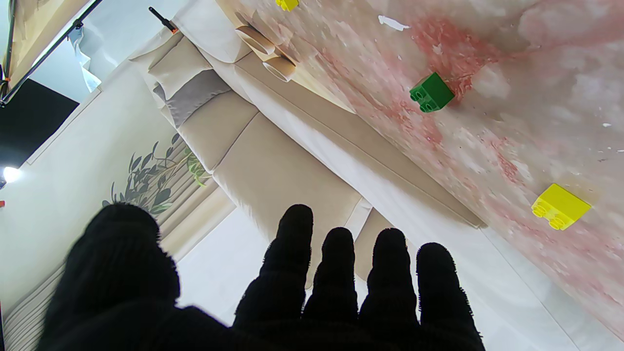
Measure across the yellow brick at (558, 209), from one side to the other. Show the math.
True span ≈ 3.6 cm
Edge pixels: (548, 224), (571, 193)
Span in the image = √((571 - 548)² + (224 - 193)²) = 39 px
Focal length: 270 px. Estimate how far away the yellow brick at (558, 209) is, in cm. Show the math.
Depth = focal length × true span / span in the image = 270 × 3.6 / 39 = 24.9 cm
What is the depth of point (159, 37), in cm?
96.1
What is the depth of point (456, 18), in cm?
18.5
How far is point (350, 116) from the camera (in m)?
0.613
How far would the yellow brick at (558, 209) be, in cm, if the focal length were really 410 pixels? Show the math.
Depth = focal length × true span / span in the image = 410 × 3.6 / 39 = 37.8 cm
